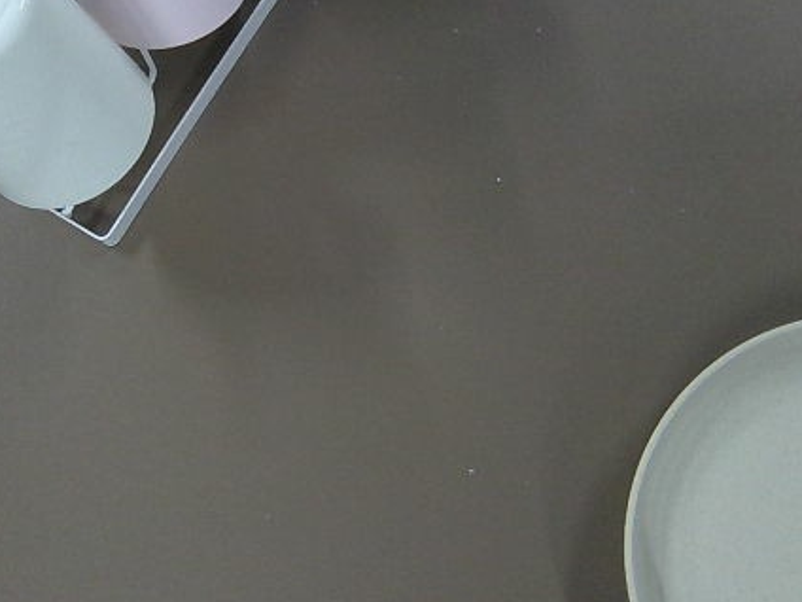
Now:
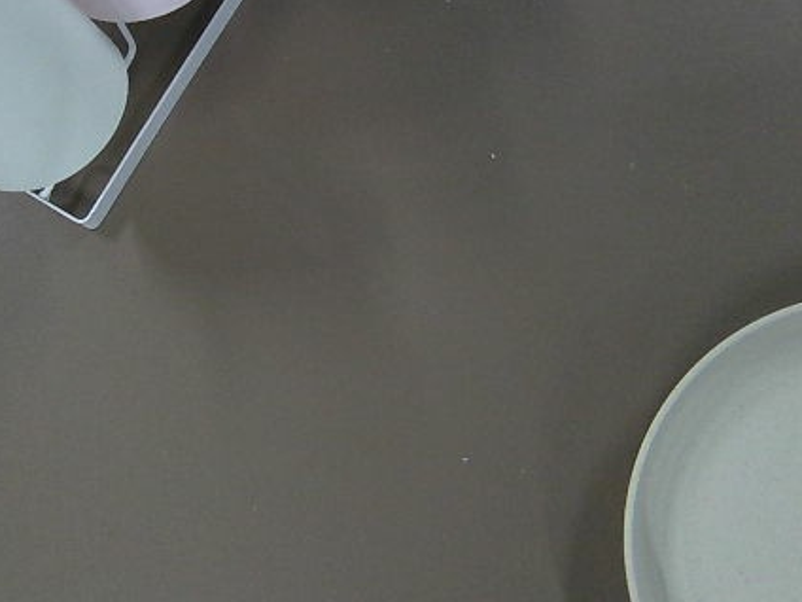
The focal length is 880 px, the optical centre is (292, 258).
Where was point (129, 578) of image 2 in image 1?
[145, 584]
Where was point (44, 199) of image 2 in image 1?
[66, 217]
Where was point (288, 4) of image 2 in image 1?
[303, 33]
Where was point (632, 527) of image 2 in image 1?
[632, 536]
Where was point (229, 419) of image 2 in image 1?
[244, 430]
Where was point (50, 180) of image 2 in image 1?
[76, 199]
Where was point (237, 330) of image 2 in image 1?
[251, 344]
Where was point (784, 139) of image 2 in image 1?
[776, 166]
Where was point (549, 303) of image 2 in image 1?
[552, 321]
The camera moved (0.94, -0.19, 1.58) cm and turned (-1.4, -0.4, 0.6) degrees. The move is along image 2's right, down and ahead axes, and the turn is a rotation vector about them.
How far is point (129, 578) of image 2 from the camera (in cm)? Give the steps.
In image 1: (145, 584)
Lens distortion: small
Without the rotation = (145, 584) rotated by (1.4, 0.4, -0.6) degrees = (156, 561)
Shift in x = 156 − 129 = 27 px
Pixels from centre = 156 − 292 = -136 px
Depth = (focal length × move right − pixels from centre × move ahead) ÷ shift = (880 × 0.94 − (-136) × 1.58) ÷ 27 = (827.2 − (-214.88)) ÷ 27 = 1042.08 ÷ 27 = 38.6 cm
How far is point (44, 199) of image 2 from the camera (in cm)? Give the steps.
In image 1: (66, 217)
Lens distortion: small
Without the rotation = (66, 217) rotated by (1.4, 0.4, -0.6) degrees = (72, 198)
Shift in x = 72 − 44 = 28 px
Pixels from centre = 72 − 292 = -220 px
Depth = (focal length × move right − pixels from centre × move ahead) ÷ shift = (880 × 0.94 − (-220) × 1.58) ÷ 28 = (827.2 − (-347.6)) ÷ 28 = 1174.8 ÷ 28 = 42.0 cm
